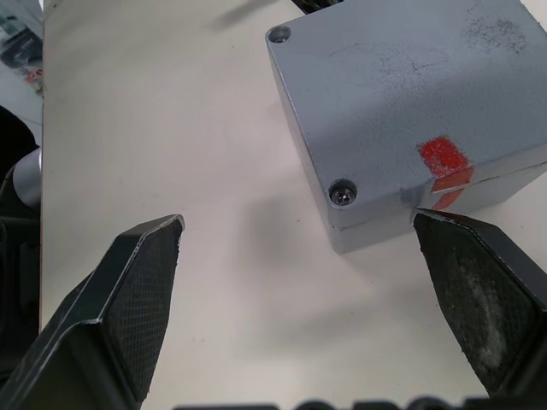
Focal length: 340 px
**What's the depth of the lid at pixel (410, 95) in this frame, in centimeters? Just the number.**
10

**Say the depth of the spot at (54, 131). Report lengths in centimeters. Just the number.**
21

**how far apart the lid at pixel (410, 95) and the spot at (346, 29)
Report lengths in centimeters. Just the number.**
3

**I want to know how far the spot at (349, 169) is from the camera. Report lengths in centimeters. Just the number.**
9

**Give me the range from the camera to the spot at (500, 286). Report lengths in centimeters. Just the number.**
6

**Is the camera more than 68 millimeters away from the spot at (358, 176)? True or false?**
True

